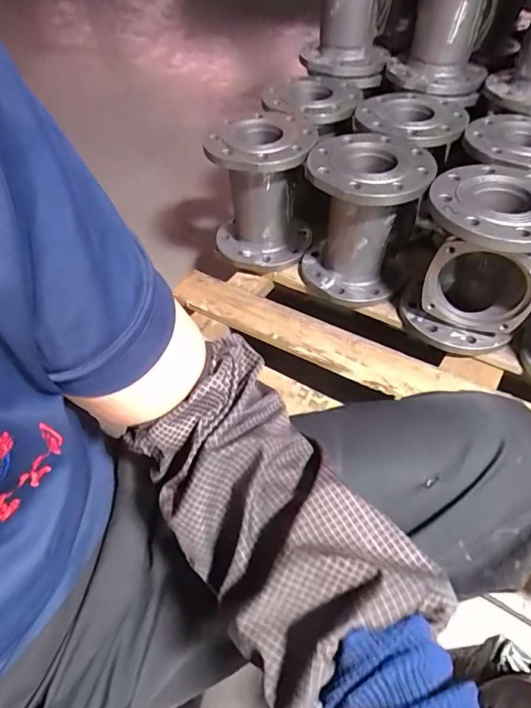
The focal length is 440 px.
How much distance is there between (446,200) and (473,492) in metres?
0.432

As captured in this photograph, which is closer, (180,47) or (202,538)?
(202,538)

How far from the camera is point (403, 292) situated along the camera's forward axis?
2.567 ft

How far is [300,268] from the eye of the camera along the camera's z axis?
0.828 metres

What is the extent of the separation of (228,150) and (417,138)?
301 mm

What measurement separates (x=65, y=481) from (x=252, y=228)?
68.8 cm

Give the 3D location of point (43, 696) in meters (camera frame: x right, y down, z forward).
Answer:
(-0.134, 0.207, 0.264)

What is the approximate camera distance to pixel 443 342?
70.7cm

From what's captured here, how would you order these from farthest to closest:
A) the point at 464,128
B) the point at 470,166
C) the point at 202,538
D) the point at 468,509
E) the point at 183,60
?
the point at 183,60 > the point at 464,128 > the point at 470,166 > the point at 468,509 > the point at 202,538

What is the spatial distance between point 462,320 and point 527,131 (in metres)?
0.310

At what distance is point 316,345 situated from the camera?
2.379 ft

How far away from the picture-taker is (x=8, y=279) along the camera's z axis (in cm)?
16.2

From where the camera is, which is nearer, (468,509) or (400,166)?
(468,509)

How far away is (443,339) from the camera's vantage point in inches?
27.83

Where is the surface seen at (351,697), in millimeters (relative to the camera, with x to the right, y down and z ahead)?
(34, 136, 174)

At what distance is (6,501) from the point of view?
0.187 m

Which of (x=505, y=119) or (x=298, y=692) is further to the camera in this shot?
(x=505, y=119)

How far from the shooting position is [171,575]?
32.8cm

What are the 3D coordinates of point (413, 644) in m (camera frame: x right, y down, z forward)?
(0.060, 0.119, 0.178)

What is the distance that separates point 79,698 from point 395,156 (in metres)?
0.722

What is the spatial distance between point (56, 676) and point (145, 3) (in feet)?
8.891

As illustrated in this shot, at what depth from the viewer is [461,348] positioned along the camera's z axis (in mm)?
699

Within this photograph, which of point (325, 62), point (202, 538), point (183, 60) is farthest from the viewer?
point (183, 60)
